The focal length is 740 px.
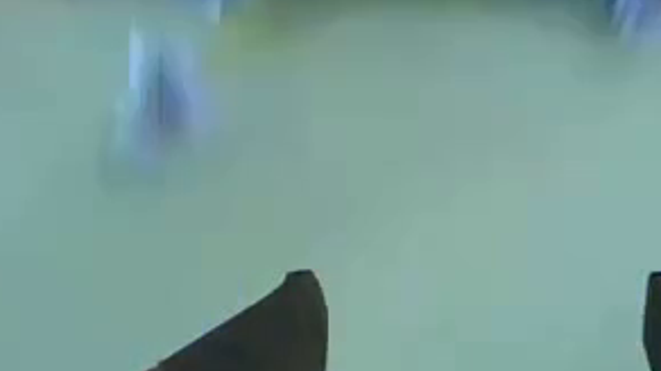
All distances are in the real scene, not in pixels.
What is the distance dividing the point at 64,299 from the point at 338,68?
12.8cm

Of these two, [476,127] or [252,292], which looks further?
[476,127]

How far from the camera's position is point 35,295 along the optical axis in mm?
231

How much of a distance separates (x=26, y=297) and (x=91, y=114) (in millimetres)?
64

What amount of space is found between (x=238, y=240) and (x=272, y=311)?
16.1 centimetres

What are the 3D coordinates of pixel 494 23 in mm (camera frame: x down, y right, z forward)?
(-72, 73, 318)

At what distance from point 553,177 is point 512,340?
0.073 metres

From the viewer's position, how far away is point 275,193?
262 mm

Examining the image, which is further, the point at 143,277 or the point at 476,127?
the point at 476,127

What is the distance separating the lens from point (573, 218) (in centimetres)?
28.9

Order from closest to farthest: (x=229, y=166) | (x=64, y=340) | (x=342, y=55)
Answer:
1. (x=64, y=340)
2. (x=229, y=166)
3. (x=342, y=55)

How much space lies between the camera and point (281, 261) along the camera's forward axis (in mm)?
253

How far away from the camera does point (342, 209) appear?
0.872 ft

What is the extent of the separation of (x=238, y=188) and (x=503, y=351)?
0.110 meters

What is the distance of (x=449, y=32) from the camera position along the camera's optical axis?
0.310 m

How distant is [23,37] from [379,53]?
0.128 m

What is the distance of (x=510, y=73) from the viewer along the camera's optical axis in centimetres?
31.0

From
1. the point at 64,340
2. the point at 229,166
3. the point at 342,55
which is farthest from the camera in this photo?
the point at 342,55

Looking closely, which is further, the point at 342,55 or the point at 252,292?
the point at 342,55

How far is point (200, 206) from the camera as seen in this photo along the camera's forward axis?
0.254 m

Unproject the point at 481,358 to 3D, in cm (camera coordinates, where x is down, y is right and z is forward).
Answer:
(6.1, 5.4, 25.6)

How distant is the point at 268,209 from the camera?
259 mm

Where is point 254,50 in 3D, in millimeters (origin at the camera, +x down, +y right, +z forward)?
(-51, -28, 283)
